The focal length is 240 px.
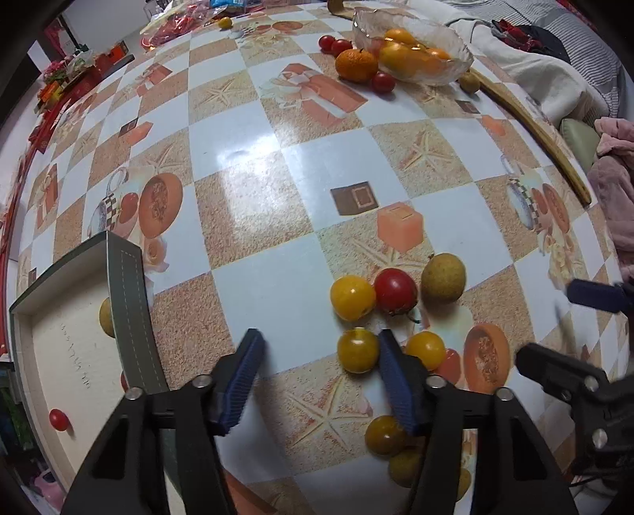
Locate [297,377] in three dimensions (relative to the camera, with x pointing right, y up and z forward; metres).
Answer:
(-0.012, -0.056, 0.120)

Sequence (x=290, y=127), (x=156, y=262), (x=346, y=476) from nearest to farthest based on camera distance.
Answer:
1. (x=346, y=476)
2. (x=156, y=262)
3. (x=290, y=127)

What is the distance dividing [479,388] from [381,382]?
0.069 metres

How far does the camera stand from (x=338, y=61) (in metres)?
0.152

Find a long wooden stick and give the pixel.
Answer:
(534, 126)

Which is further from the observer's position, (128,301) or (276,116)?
(276,116)

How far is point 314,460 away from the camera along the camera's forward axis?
10.9 centimetres

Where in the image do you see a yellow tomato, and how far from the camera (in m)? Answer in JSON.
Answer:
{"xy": [357, 350], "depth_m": 0.108}

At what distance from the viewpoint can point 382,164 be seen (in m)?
0.148

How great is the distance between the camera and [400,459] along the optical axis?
0.314 ft

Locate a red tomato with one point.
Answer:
[58, 420]

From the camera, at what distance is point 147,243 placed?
0.136 meters

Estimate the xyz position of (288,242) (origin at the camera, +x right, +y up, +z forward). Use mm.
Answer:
(-17, 16, 136)

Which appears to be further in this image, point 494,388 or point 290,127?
point 290,127

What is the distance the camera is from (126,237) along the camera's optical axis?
13.7 centimetres

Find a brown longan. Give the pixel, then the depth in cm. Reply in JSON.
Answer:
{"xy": [443, 278], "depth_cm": 11.1}

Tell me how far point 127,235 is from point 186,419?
0.483 ft

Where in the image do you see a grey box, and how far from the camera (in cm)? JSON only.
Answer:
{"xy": [126, 300], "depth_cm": 10.6}

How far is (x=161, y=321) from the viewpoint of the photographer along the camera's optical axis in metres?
0.125

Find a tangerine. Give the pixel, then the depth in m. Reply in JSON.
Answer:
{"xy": [355, 64], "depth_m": 0.147}

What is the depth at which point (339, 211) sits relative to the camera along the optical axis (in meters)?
0.140

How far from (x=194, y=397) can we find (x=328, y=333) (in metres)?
0.076

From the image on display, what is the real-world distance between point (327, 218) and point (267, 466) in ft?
0.500
